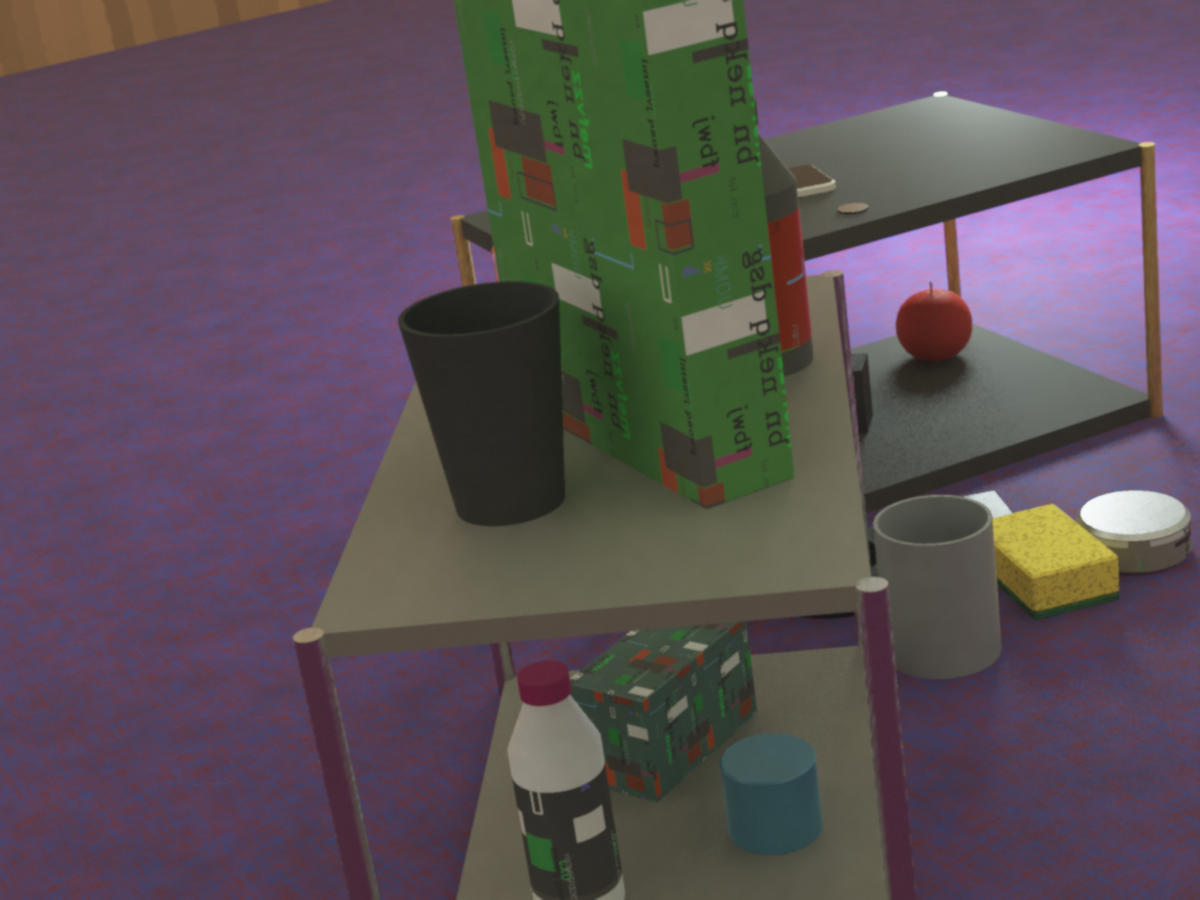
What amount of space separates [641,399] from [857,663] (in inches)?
17.74

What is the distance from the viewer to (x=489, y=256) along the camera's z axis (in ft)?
8.33

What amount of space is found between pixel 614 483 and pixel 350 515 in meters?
0.80

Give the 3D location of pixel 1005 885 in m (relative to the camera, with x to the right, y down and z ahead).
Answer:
(0.239, 0.257, 1.189)

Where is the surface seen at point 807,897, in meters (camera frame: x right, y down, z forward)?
(0.122, 0.262, 1.182)

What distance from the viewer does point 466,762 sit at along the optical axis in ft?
4.60

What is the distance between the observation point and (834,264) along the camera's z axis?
91.34 inches

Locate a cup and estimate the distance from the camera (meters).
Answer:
[493, 396], 1.002 meters

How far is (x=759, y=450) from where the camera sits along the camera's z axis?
3.372 feet

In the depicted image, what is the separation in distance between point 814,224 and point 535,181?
575 mm

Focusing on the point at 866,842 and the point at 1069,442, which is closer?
the point at 866,842

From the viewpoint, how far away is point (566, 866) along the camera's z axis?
3.844 feet

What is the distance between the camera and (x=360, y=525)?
3.489 ft

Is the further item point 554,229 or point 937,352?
point 937,352

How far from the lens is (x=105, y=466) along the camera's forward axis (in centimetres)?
203.4

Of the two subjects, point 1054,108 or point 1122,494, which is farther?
point 1054,108

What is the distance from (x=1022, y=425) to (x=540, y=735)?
76.5 centimetres

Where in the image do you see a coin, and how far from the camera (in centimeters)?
(852,208), 163.9 centimeters

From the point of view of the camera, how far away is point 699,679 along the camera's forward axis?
4.329 feet
